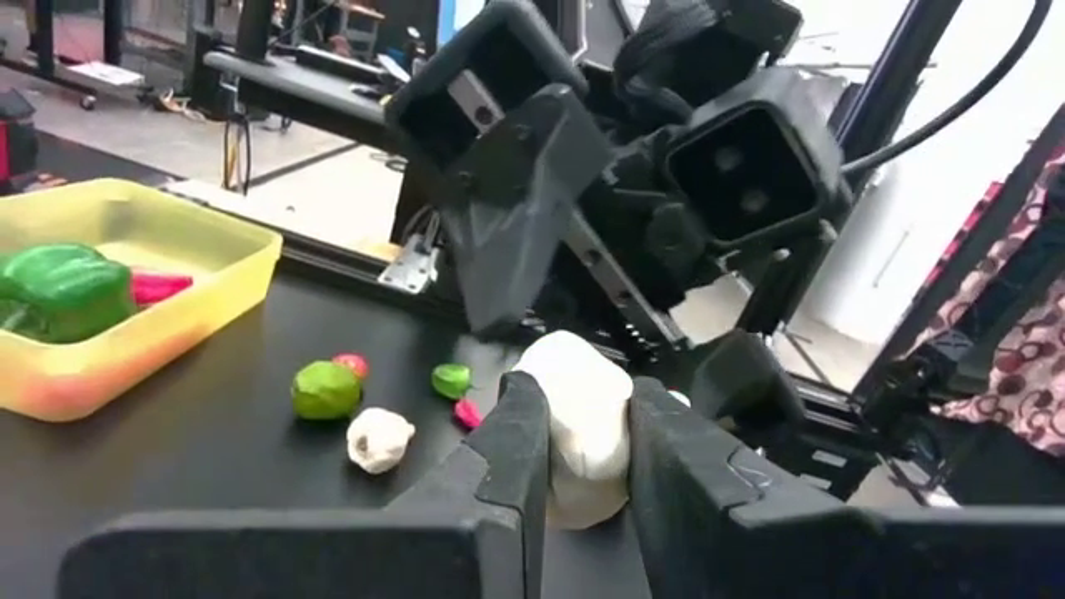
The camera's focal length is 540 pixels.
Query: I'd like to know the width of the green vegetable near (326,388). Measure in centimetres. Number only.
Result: 4.9
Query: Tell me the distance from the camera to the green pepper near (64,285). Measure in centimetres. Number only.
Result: 36.8
